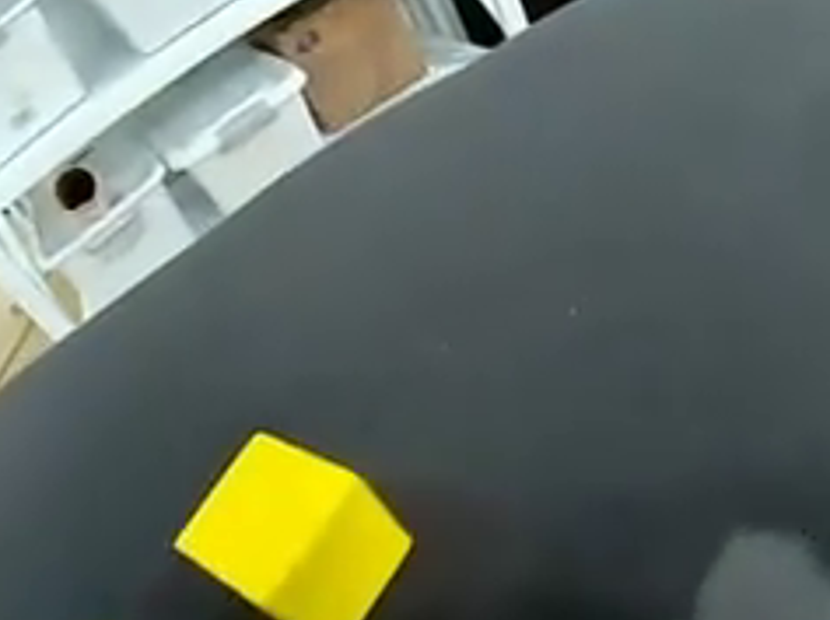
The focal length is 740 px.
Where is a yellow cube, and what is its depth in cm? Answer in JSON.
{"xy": [292, 537], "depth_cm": 13.4}
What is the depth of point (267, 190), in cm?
28.3
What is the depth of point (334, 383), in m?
0.199
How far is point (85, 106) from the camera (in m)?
1.136
